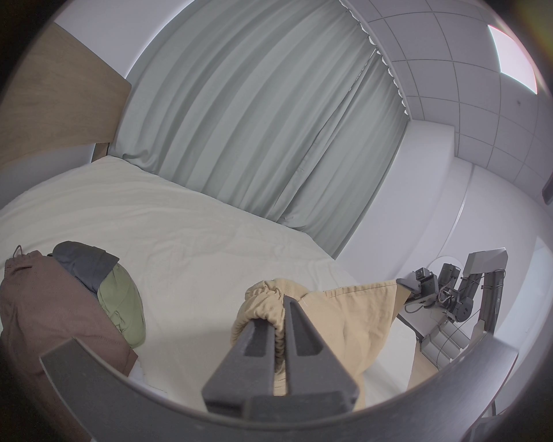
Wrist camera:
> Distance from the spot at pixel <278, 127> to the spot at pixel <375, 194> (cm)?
About 169 cm.
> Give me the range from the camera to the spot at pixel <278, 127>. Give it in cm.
Roughly 106 cm from the viewpoint.
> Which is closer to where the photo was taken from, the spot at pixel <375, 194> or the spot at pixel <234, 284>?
The closer one is the spot at pixel <234, 284>.
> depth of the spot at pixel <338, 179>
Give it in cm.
Maybe 153 cm.
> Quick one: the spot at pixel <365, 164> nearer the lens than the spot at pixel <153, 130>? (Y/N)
N
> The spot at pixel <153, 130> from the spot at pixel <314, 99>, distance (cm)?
~126 cm
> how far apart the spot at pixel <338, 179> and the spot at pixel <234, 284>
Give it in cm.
About 151 cm.
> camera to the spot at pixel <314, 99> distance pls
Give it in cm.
Looks like 105 cm.
